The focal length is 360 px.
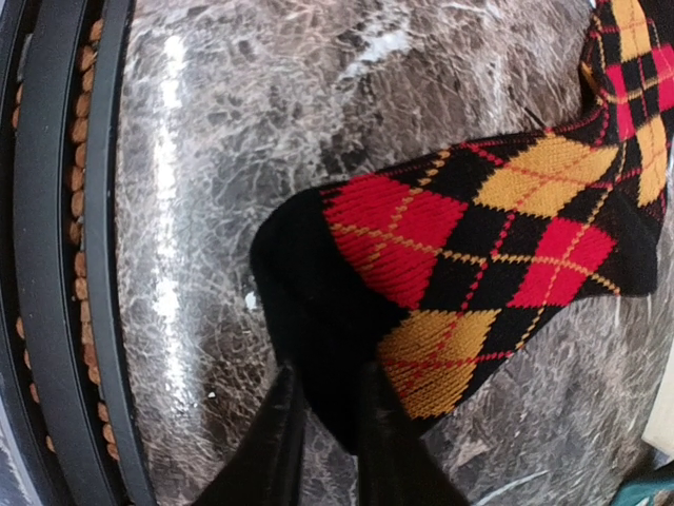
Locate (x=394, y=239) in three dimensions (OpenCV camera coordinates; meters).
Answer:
(0.018, -0.004, 0.097)

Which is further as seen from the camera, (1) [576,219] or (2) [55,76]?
(1) [576,219]

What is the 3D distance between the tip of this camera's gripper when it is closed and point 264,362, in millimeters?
33

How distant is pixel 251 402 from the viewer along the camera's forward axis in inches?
4.22

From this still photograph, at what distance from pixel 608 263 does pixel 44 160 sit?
0.21 metres

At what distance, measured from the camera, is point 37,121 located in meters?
0.09

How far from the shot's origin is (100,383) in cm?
9.8

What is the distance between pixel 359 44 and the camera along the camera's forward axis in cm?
10.0

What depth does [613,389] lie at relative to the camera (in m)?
0.14

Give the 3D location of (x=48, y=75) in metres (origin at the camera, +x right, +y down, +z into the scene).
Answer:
(-0.091, -0.058, 0.084)

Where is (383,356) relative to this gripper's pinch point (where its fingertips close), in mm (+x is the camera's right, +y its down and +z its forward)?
(15, -1, 19)

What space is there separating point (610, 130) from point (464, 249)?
84 mm

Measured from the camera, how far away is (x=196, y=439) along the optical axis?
10.6 cm

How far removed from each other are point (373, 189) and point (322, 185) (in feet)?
0.05

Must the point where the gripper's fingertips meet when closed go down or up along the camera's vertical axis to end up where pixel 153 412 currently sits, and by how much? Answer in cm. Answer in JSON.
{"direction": "down", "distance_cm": 2.3}

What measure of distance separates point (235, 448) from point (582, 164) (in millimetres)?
156

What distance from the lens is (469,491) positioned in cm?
12.9

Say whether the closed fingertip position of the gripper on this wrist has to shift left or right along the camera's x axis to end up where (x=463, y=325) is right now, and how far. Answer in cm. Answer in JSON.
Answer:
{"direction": "right", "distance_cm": 4.1}

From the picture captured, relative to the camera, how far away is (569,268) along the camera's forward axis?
11.4 centimetres

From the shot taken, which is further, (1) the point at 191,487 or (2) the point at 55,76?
(1) the point at 191,487

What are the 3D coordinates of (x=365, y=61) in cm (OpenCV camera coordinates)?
(1.2, -6.0, 10.1)

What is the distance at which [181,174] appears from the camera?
0.10 meters

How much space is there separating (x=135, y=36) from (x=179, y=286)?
0.263 feet

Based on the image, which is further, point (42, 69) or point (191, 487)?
point (191, 487)

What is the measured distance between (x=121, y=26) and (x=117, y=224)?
0.06 m
